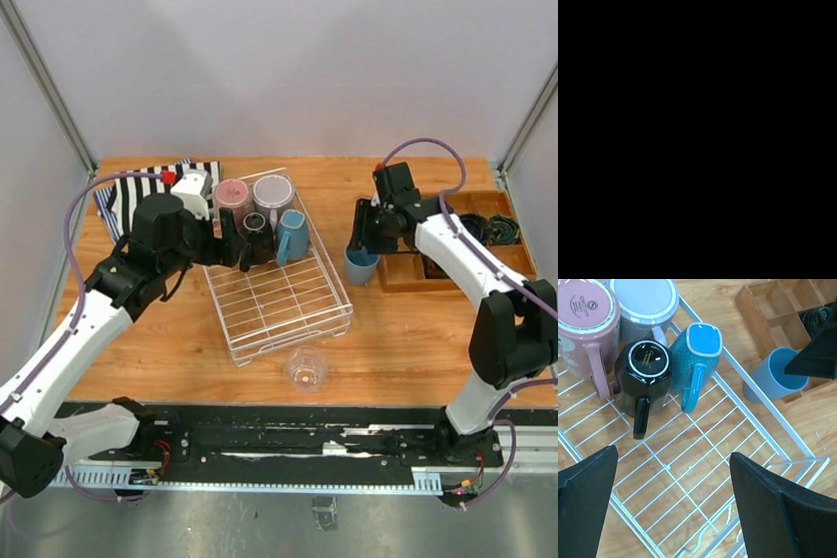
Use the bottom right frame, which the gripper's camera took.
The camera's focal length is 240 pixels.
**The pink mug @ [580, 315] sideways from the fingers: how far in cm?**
left by 11

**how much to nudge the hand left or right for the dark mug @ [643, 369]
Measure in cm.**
left by 4

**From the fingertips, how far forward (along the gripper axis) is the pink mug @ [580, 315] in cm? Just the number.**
18

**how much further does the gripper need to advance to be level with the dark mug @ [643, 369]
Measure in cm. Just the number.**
14

